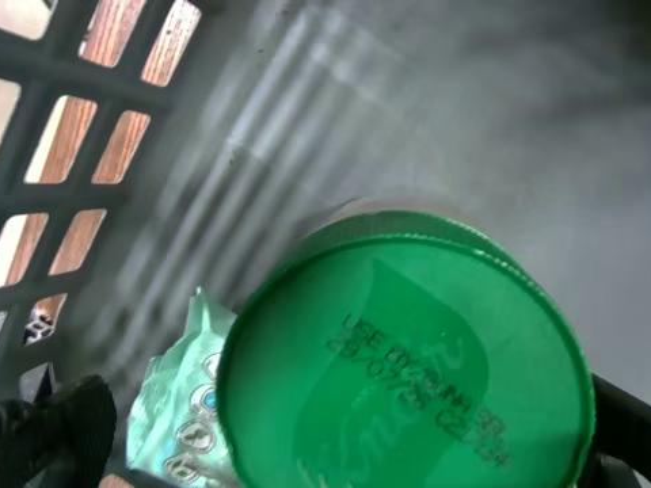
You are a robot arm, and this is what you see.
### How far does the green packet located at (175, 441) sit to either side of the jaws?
Left: 5.7 centimeters.

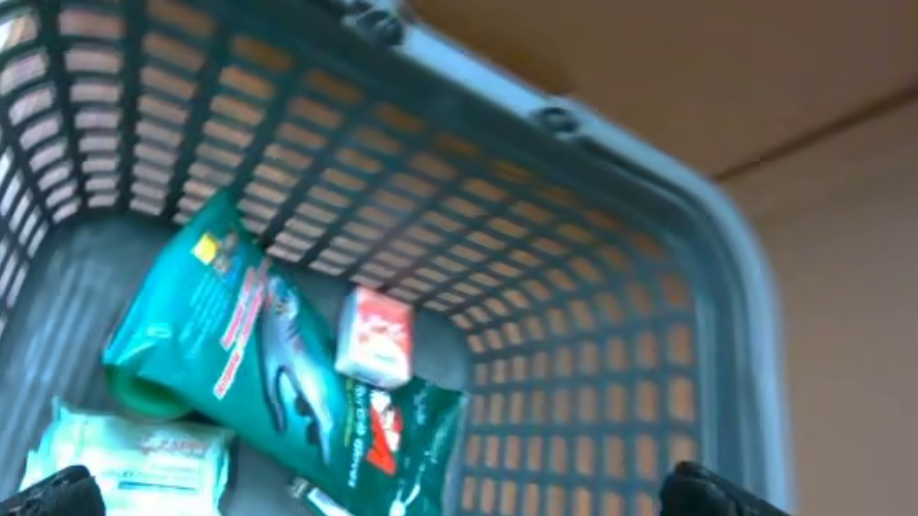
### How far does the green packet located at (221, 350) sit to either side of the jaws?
Left: 9.4 centimeters.

